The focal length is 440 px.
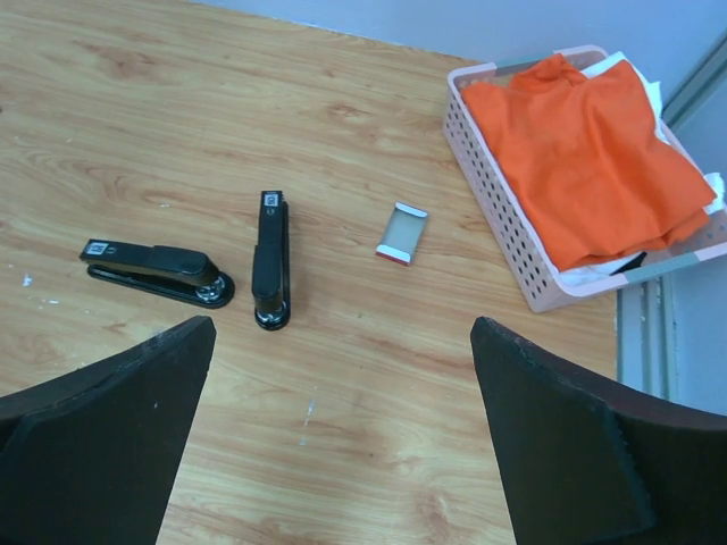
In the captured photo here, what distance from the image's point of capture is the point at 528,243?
43.4cm

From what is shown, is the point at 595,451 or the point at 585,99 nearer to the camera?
the point at 595,451

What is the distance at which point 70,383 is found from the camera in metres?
0.089

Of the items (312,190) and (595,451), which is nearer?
(595,451)

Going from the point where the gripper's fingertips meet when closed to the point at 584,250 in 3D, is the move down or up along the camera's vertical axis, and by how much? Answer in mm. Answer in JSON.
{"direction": "up", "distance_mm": 38}

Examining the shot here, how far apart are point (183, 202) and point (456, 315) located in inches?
13.24

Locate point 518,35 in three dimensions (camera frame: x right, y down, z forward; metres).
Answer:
(0.219, -0.323, 0.605)

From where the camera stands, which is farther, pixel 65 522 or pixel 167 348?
pixel 167 348

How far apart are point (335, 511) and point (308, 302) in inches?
7.82

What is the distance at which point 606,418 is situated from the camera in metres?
0.071

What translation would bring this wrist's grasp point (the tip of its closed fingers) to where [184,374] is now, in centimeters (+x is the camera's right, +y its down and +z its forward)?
(-4.4, 1.1, -2.3)

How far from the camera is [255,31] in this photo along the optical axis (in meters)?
0.646

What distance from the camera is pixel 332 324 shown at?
0.458m

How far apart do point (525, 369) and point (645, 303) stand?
49.1 centimetres

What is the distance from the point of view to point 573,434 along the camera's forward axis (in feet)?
0.267

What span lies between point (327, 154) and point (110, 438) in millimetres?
497

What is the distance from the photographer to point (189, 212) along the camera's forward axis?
1.671 feet

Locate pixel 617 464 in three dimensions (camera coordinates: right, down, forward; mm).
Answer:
(40, 30, 68)

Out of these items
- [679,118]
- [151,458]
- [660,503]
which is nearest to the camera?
[660,503]

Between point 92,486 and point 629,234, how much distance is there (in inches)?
19.42

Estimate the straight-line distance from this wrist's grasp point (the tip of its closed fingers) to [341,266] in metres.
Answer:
0.340

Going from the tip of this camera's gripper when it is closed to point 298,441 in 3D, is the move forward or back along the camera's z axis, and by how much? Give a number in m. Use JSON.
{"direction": "forward", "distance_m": 0.259}

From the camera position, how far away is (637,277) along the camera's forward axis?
0.405 m

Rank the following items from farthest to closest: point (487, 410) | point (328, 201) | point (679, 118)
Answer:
point (679, 118)
point (328, 201)
point (487, 410)

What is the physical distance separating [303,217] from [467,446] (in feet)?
0.978

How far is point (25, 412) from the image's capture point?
0.232 feet

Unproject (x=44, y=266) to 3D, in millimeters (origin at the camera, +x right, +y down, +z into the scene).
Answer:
(-342, -4, 474)
